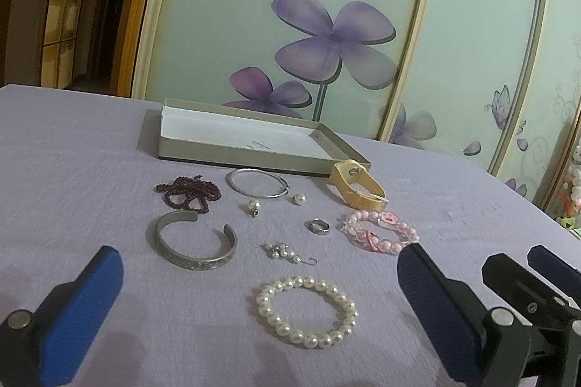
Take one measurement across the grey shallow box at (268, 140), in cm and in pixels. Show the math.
Real span: about 30.9 cm
Edges: (161, 128), (355, 150)
Span in pixels = sqrt((355 - 161)^2 + (150 - 128)^2) = 195 px
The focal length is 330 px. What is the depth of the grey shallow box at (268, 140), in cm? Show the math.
Distance from the camera = focal length * real span / span in pixels = 330 * 30.9 / 195 = 52.3 cm
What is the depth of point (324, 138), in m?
0.601
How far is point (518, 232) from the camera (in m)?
0.428
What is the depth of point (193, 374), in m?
0.149
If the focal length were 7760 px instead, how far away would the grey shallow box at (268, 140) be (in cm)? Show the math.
Distance from the camera = focal length * real span / span in pixels = 7760 * 30.9 / 195 = 1229.7 cm
